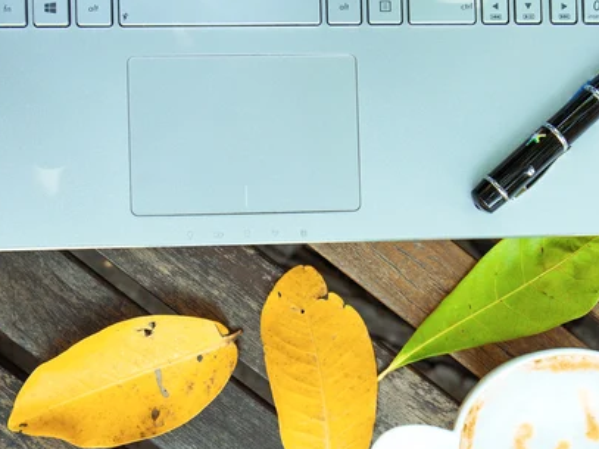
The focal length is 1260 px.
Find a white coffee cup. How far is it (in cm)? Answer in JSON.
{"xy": [543, 446], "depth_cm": 57.7}
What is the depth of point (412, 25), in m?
0.534
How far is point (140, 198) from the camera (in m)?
0.539
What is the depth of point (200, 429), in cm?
60.2
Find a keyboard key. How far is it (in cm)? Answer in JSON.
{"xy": [218, 8], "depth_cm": 53.0}
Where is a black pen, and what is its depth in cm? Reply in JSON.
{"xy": [582, 112], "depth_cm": 53.1}
